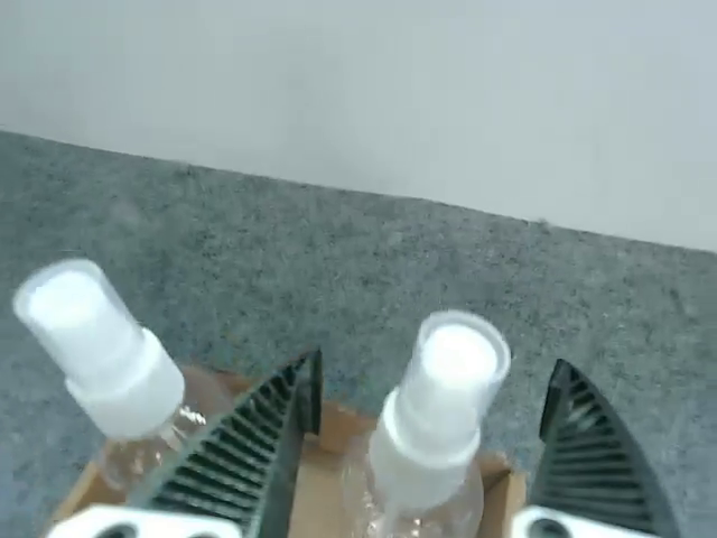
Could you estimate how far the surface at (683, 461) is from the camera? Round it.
It's about 0.22 m away.

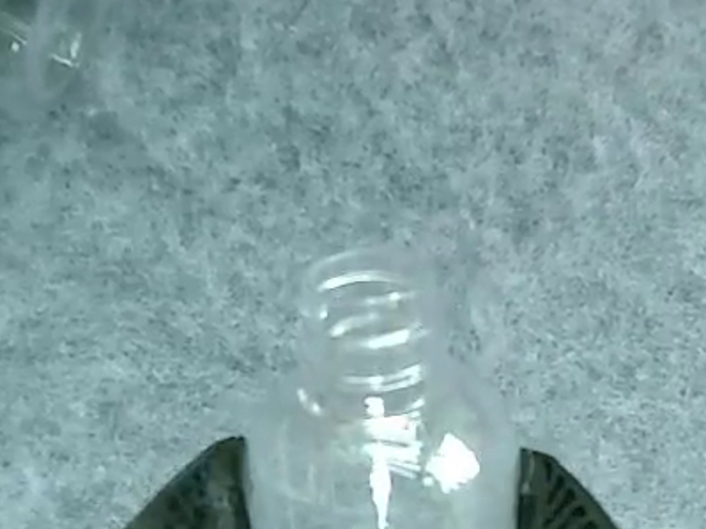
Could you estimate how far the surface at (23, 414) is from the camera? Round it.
It's about 0.19 m away.

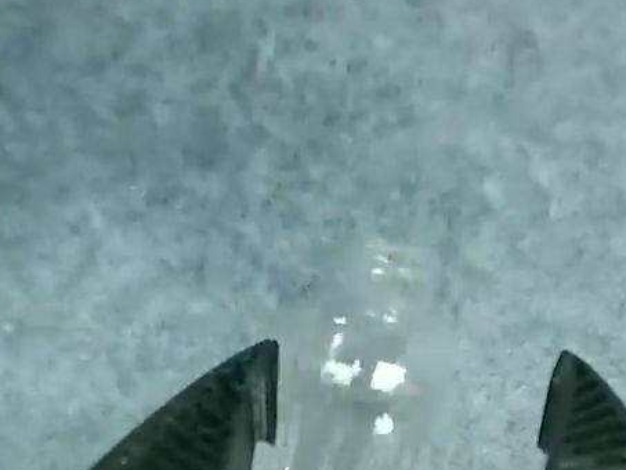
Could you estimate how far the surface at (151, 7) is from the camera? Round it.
It's about 0.13 m away.

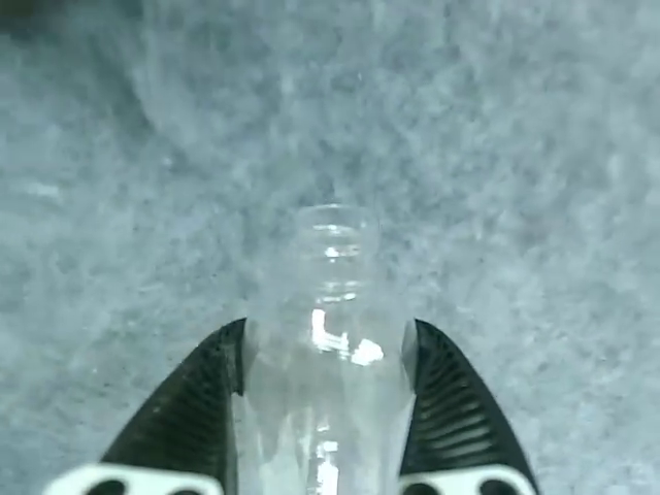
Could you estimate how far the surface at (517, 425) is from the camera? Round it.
It's about 0.15 m away.

